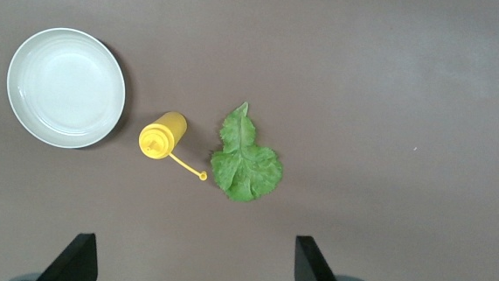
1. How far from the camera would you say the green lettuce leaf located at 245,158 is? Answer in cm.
57.4cm.
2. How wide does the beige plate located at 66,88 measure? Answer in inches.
7.8in.
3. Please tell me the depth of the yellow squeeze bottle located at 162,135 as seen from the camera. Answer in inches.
17.1in.
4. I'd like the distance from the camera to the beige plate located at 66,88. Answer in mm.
575mm.
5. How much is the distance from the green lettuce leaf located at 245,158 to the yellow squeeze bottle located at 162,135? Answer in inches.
7.3in.
